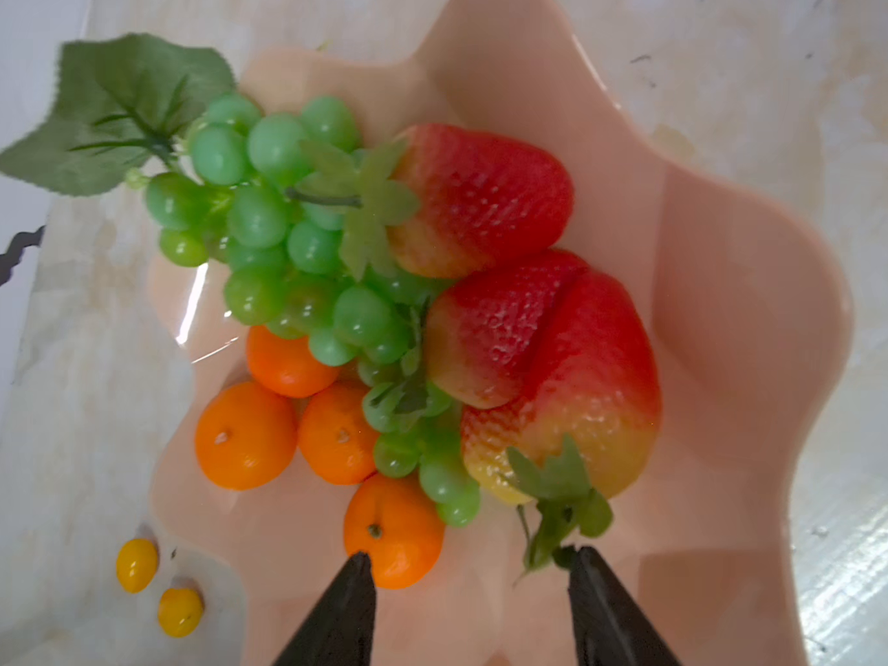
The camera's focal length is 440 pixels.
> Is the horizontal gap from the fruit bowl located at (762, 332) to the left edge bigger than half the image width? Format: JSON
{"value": "yes"}
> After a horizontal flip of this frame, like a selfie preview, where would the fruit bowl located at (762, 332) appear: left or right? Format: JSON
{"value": "left"}
